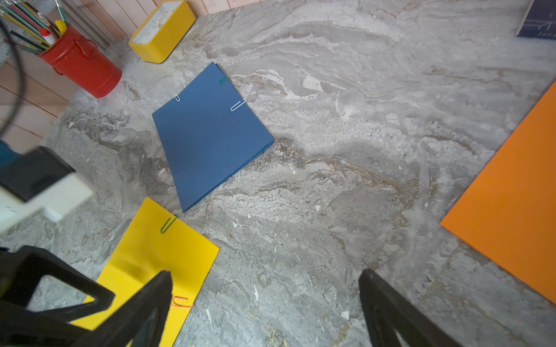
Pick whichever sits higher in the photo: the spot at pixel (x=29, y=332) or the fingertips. the fingertips
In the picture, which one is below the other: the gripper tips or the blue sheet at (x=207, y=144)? the gripper tips
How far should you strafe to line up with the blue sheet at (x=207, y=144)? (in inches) 3.7 inches to the left
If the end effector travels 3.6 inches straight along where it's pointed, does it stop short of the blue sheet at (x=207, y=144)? yes
